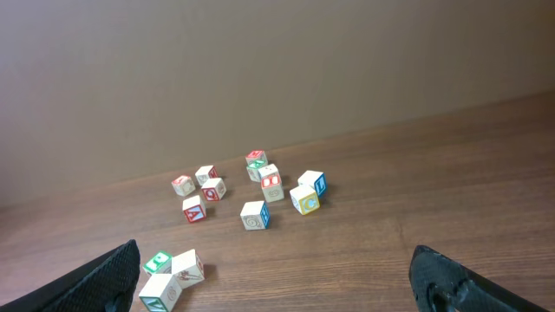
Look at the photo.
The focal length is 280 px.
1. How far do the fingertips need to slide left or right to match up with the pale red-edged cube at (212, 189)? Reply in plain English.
From here, 113 mm left.
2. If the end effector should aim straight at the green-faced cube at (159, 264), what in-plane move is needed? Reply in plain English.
146 mm left and 198 mm down, roughly.
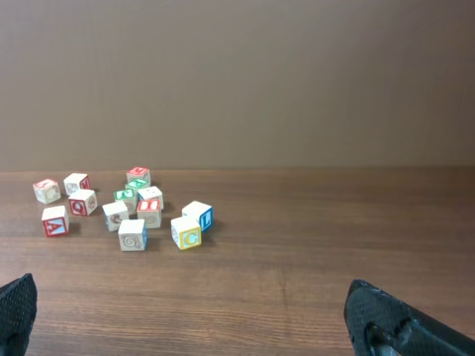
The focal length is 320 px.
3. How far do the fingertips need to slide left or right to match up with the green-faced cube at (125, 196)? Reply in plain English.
From here, 101 mm left.
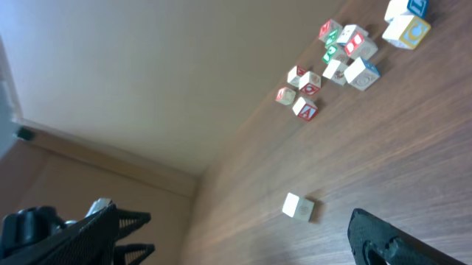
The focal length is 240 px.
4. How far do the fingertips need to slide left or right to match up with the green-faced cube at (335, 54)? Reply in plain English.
From here, 168 mm right.
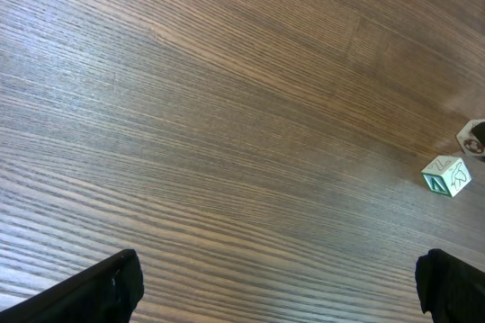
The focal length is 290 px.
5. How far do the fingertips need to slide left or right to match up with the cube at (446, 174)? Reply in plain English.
From here, 163 mm right.
